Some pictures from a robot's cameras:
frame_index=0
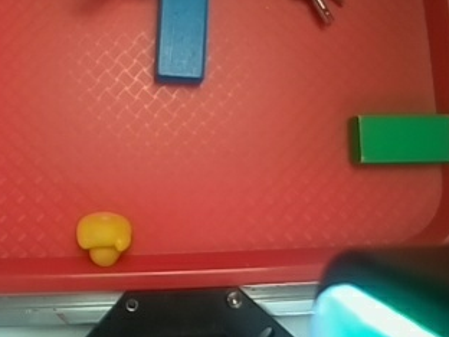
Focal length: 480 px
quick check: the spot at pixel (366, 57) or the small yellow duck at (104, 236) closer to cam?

The small yellow duck at (104, 236)

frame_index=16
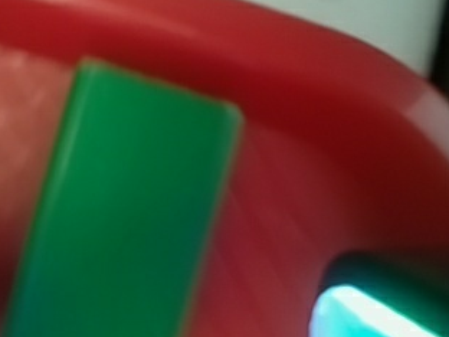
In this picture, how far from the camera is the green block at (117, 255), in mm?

Around 80 mm

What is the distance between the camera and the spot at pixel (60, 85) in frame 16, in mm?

Around 90 mm

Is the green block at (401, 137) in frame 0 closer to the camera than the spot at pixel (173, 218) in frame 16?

No

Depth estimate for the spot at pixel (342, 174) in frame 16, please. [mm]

Around 106 mm

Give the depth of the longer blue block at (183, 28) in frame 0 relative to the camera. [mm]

Around 285 mm

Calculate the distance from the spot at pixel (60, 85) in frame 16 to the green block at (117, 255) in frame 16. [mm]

Around 36 mm

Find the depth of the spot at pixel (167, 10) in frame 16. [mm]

Around 83 mm

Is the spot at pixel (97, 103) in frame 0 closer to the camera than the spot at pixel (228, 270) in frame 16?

No

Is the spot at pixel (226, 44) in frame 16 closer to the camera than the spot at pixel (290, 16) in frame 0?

Yes

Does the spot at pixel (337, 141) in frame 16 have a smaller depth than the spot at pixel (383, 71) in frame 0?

Yes

